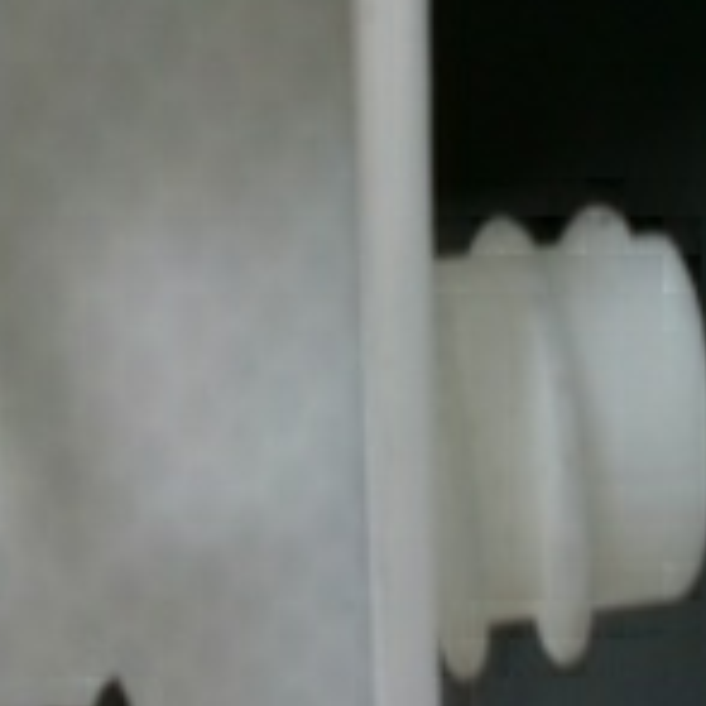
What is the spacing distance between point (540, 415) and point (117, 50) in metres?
0.06

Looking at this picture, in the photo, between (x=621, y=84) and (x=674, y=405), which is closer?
(x=674, y=405)

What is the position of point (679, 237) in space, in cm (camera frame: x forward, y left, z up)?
(10.1, -4.5, 0.9)

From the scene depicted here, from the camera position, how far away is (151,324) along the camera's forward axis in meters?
0.10

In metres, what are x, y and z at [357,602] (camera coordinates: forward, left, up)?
(0.108, -0.001, -0.020)

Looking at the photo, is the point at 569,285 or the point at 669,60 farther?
the point at 669,60

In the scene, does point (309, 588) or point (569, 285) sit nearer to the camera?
point (569, 285)

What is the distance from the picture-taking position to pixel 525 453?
6.7cm

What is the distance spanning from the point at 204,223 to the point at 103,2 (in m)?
0.02

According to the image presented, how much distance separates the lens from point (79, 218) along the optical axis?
96mm

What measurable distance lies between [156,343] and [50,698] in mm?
33

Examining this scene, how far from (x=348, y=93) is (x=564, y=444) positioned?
0.137ft

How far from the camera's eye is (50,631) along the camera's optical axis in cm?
10.5

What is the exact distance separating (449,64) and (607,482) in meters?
0.04

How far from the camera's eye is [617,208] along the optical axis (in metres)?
0.10

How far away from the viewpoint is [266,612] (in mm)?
107

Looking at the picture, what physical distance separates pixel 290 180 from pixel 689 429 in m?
0.05

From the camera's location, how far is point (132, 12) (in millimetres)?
92

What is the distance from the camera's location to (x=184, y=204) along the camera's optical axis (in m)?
0.10

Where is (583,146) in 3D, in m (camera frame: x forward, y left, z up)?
(0.098, -0.030, 0.015)

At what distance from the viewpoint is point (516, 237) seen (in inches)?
2.85
